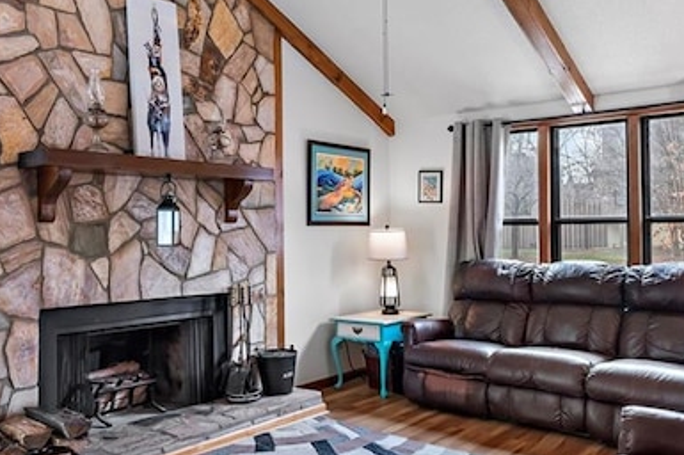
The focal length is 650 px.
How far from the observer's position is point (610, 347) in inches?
178

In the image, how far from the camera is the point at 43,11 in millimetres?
3520

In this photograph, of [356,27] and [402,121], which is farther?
[402,121]

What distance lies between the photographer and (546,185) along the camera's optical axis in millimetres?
5425

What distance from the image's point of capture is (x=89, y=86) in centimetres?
367

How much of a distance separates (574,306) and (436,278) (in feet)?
4.52

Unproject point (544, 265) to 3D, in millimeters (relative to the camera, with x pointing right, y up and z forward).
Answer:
(1546, -294, 5085)

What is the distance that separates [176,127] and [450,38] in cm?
215

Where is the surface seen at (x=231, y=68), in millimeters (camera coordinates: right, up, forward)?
(-788, 1132, 4611)

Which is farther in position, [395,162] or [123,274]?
[395,162]

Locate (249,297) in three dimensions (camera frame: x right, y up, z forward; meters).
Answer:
(-0.67, -0.50, 4.64)

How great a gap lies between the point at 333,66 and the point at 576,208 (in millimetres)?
2300

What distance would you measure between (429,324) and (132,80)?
2731 mm

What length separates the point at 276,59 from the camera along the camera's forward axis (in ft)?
16.4

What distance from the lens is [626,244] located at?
16.8ft

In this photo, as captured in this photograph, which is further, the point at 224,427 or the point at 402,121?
the point at 402,121

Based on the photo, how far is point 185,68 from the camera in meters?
4.29

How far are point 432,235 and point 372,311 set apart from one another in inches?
34.6

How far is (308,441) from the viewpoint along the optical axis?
388 cm

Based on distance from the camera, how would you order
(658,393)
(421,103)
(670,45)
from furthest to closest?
1. (421,103)
2. (670,45)
3. (658,393)

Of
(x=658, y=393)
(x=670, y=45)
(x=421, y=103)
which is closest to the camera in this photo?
(x=658, y=393)

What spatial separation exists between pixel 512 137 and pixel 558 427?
97.8 inches

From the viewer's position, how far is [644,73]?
4818 millimetres
